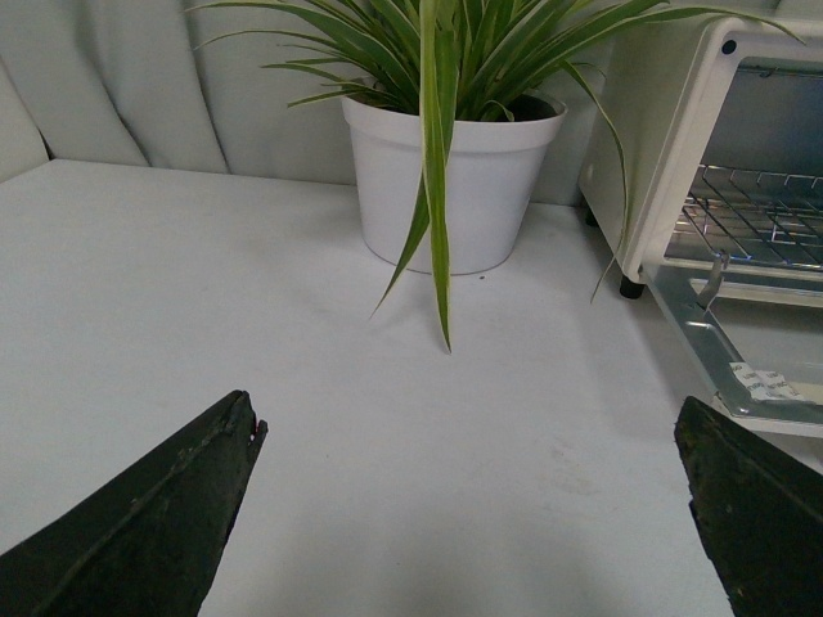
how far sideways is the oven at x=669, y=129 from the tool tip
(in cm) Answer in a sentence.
The arm's lateral step to align the jaws with the oven at x=669, y=129 is 16.1 centimetres right.
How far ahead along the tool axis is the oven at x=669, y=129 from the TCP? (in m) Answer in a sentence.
Looking down the gripper's axis, the fingertips are behind the oven at x=669, y=129 by 0.273 metres.
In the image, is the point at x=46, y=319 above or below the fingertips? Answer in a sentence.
The point at x=46, y=319 appears above the fingertips in the image.
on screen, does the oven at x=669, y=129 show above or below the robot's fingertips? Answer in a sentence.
In the photo, the oven at x=669, y=129 is above the robot's fingertips.
